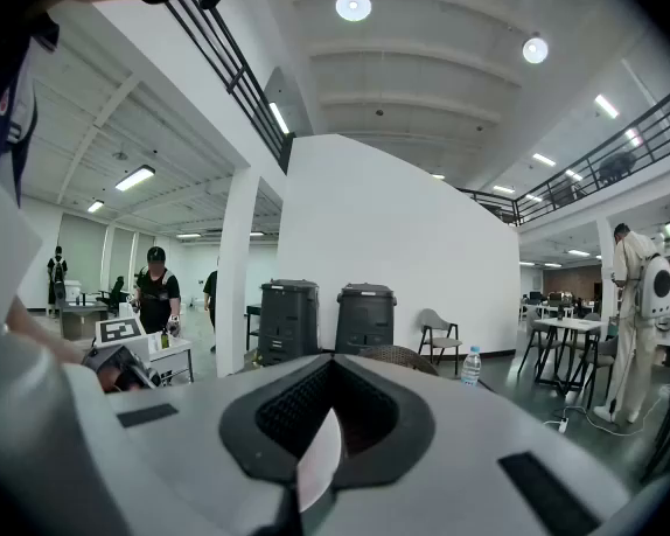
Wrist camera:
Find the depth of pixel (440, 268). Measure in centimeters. 223.6
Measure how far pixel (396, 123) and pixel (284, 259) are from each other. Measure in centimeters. 518.6
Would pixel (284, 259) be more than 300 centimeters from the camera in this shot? No.
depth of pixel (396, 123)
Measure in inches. 164.9
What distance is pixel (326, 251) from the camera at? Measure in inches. 94.4
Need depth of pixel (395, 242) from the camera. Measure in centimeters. 232.0
